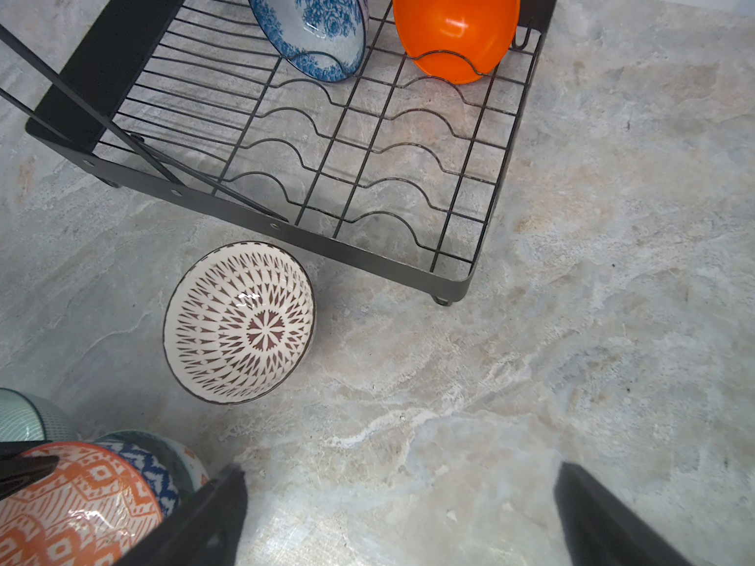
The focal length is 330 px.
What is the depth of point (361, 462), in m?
0.264
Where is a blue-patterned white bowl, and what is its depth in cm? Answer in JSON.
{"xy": [313, 35], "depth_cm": 34.1}
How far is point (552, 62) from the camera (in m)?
0.342
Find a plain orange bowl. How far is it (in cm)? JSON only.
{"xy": [455, 40], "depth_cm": 31.3}
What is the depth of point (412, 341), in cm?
28.4
